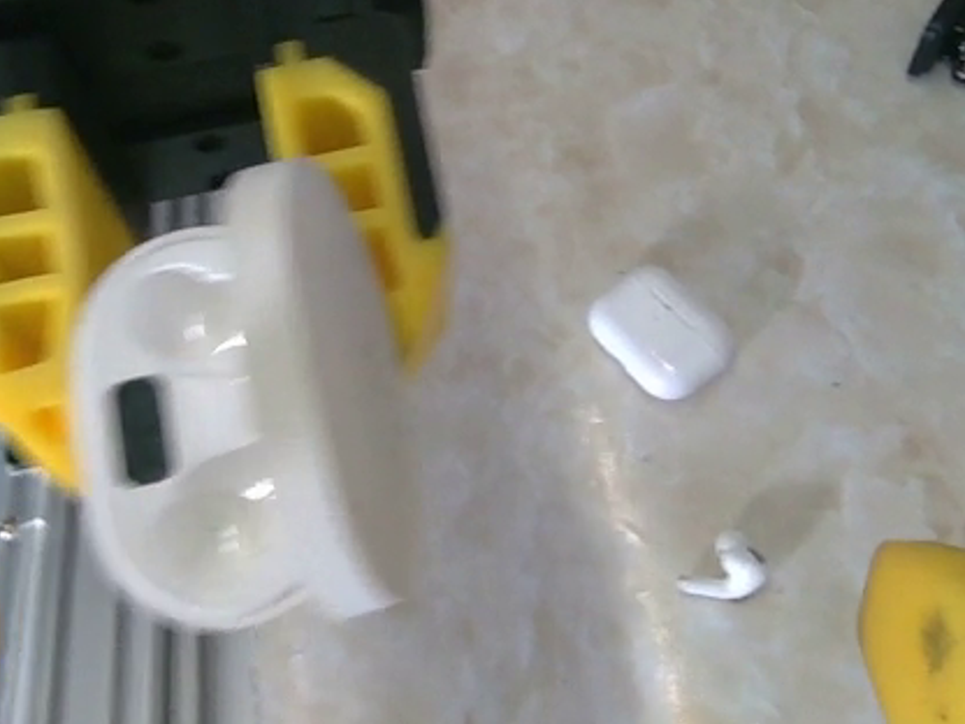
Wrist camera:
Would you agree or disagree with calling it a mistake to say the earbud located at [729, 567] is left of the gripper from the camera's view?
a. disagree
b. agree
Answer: b. agree
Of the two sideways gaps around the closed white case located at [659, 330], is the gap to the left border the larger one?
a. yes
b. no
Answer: a. yes
